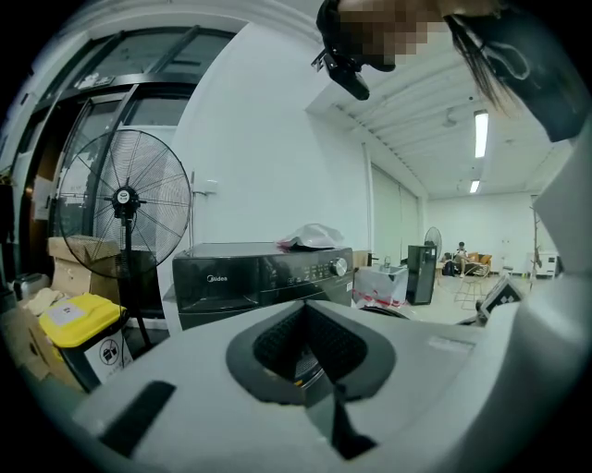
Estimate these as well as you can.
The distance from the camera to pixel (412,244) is 3.50 m.
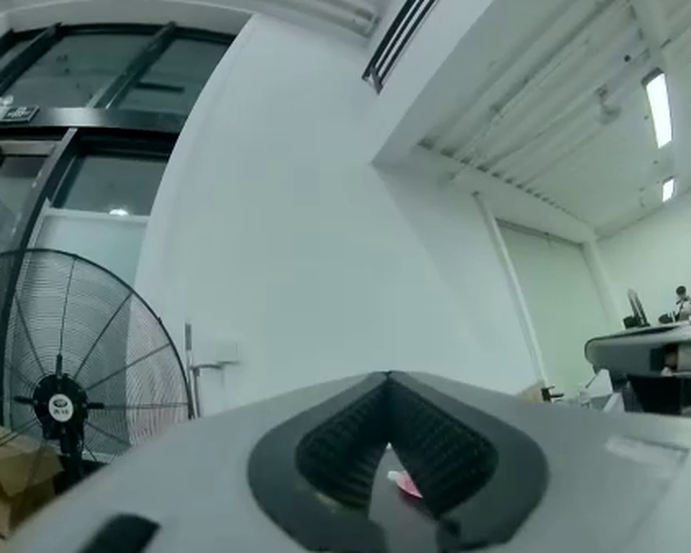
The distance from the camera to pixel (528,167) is 1.96 m.
